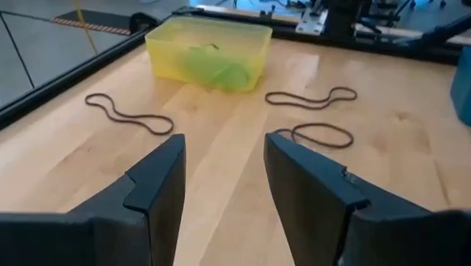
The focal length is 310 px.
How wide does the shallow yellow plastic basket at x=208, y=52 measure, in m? ~0.182 m
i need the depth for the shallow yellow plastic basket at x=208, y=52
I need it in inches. ~17.8 in
